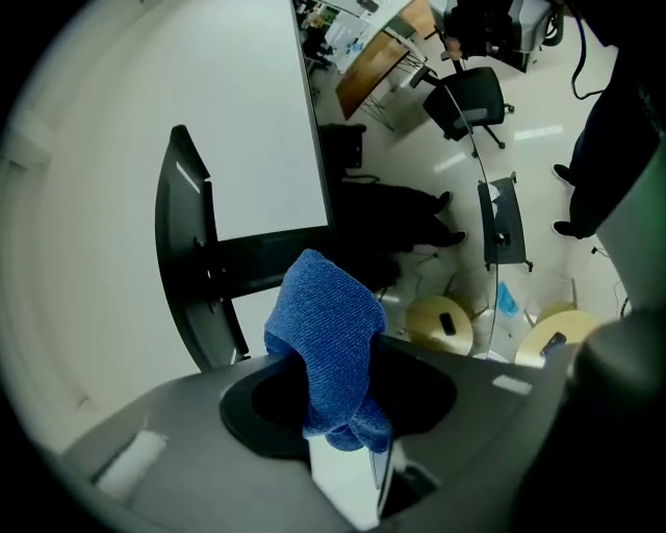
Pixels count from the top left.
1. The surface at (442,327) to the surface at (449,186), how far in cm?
~127.2cm
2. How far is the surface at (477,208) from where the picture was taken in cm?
~108.1cm
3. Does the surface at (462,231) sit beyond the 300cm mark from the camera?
No
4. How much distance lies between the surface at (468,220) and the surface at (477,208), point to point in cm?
~13.1cm
